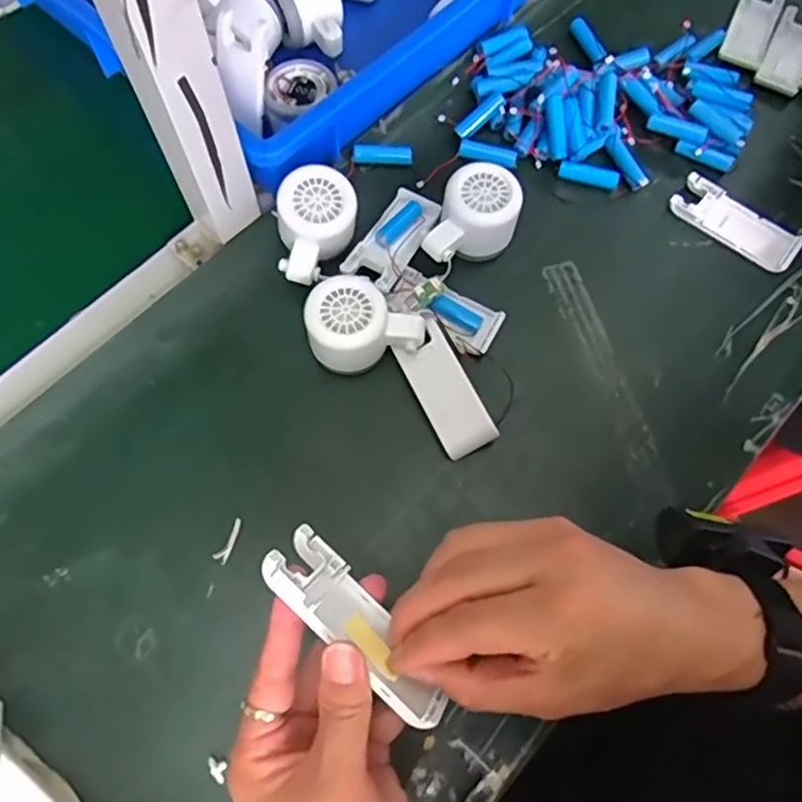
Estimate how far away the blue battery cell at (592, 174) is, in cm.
52.6
